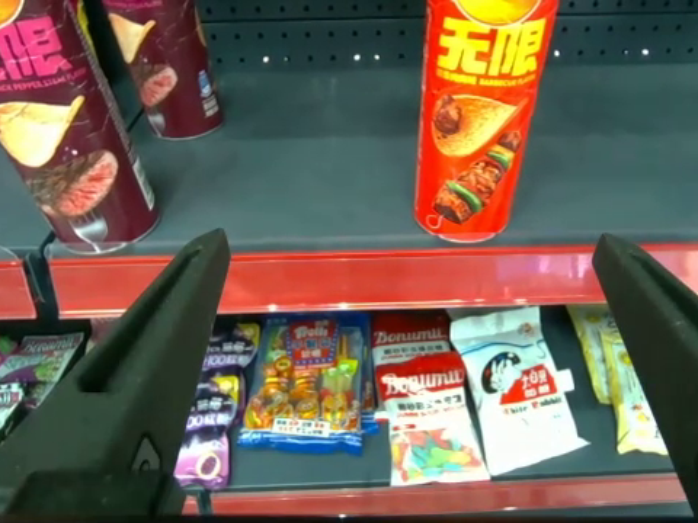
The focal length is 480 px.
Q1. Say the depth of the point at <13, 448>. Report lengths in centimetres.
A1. 6.9 cm

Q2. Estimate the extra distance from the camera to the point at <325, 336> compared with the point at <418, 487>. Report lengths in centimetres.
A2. 11.8 cm

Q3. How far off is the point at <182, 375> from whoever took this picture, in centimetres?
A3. 9.6 cm

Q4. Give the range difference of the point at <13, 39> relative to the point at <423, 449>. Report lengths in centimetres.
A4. -36.3 cm

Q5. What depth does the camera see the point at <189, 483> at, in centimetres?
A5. 59.0 cm

